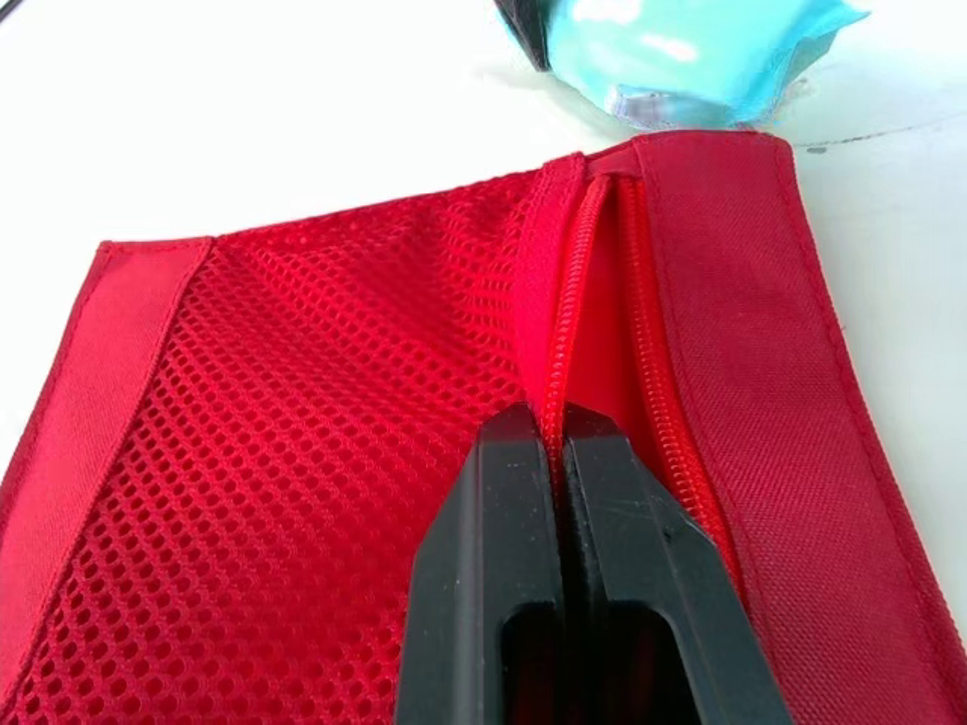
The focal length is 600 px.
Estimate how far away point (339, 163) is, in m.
0.186
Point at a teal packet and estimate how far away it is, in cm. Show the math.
Pixel: (667, 64)
Edges: (549, 64), (810, 64)
Apparent span = 810 − 549 = 261 px
Physical span ≈ 6.4 cm
Distance from the camera = focal length × physical span ÷ apparent span = 600 × 6.4 ÷ 261 = 14.7 cm
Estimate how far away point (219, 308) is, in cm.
14.2
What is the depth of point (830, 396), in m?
0.101
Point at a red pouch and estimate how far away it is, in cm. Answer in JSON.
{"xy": [266, 399], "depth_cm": 12.2}
